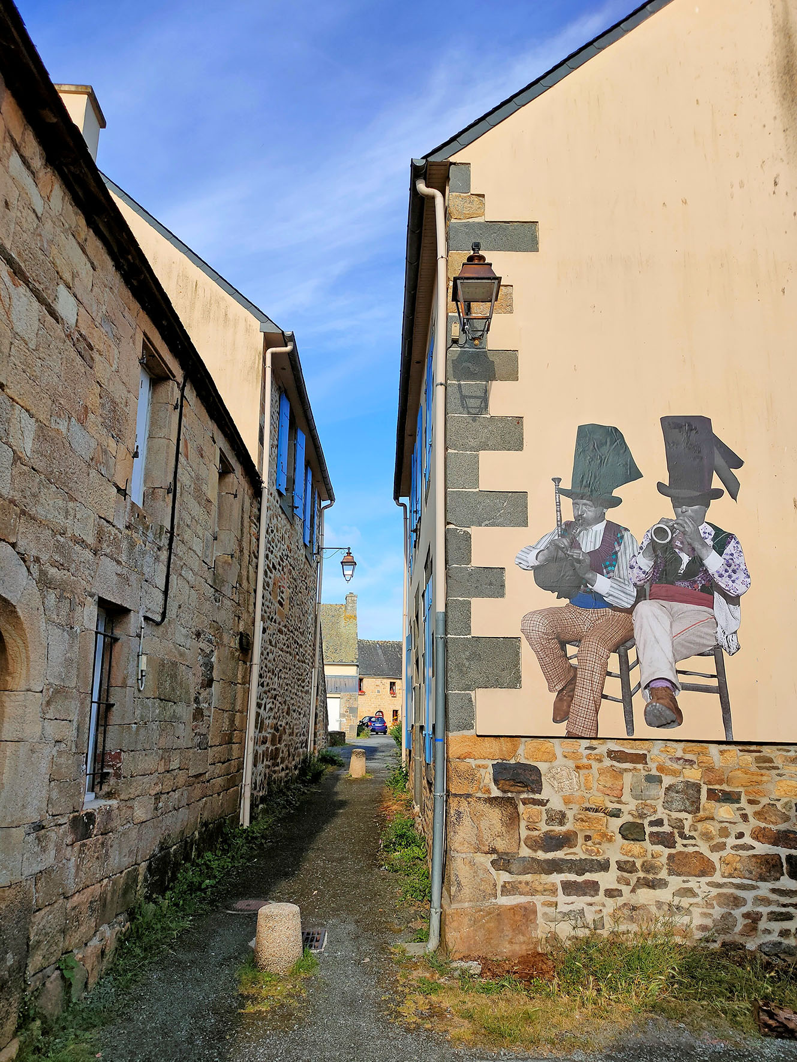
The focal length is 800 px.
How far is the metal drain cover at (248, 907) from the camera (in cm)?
573.0
